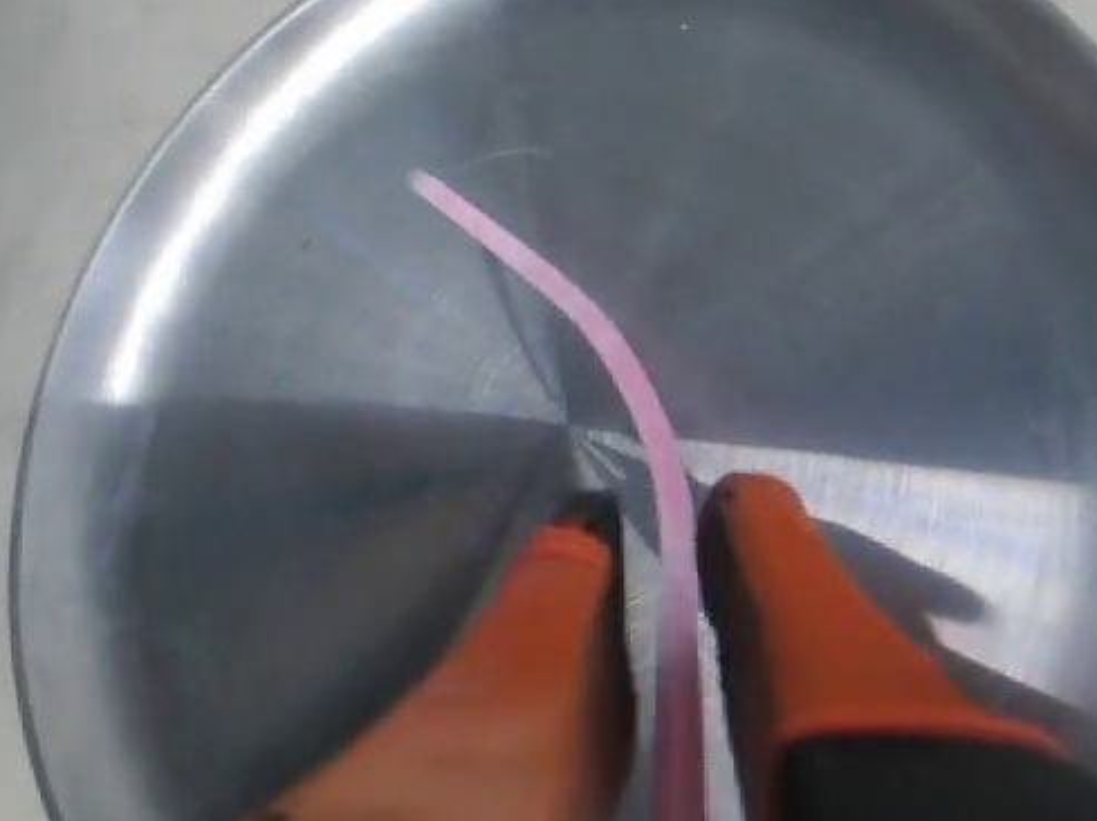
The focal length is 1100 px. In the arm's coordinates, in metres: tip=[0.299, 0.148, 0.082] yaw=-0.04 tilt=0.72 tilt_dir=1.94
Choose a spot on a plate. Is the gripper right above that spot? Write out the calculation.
Plate: at (893, 241)
Going straight down, the gripper lands at: (829, 595)
Gap right in the picture ≈ 0.015 m
Gap up in the picture ≈ 0.073 m
Picture right, in the arm's axes = (cos(yaw), sin(yaw)) = (cos(-0.04), sin(-0.04)) = (0.999, -0.040)
Picture up, in the arm's axes = (-sin(yaw), cos(yaw)) = (0.040, 0.999)
Move = gap right × picture right + gap up × picture up = 0.015 × (0.999, -0.040) + 0.073 × (0.040, 0.999) = (0.018, 0.072) m
Target = tip + move = (0.299, 0.148) + (0.018, 0.072) = (0.317, 0.220) m
Length of the move = √(0.018² + 0.072²) = 0.074 m
Lined up (within 0.02 m)? 0.074 ≥ 0.02, so no
